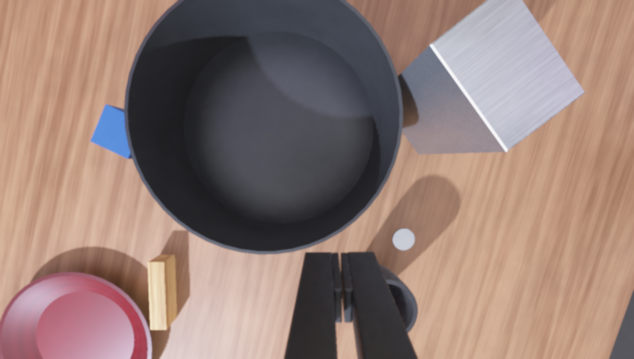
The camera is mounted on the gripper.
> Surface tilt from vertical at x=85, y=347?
90 deg.
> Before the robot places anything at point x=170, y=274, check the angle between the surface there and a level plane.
90 deg.
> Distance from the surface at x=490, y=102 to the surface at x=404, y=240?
185 mm.
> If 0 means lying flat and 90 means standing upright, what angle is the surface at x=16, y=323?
30 deg.
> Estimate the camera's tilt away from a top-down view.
4 deg.
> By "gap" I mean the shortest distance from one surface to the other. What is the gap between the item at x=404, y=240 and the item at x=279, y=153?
65 mm.
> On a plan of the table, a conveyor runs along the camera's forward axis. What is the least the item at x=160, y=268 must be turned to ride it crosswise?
90 deg.
